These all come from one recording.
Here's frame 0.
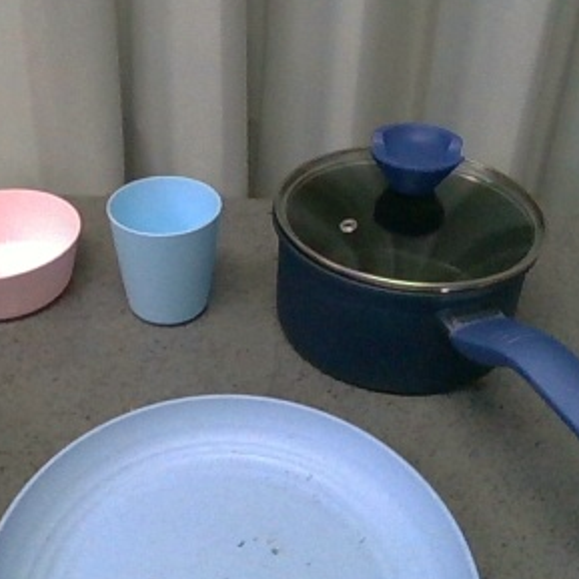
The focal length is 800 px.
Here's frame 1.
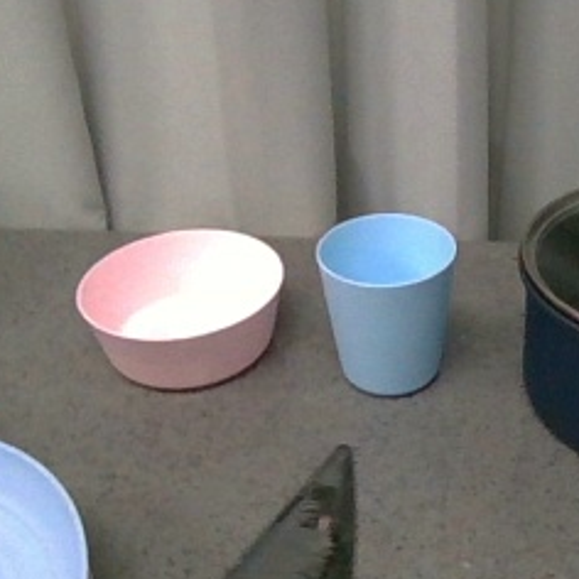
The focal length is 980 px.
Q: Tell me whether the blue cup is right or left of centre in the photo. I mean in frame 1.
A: right
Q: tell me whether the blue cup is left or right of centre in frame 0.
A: left
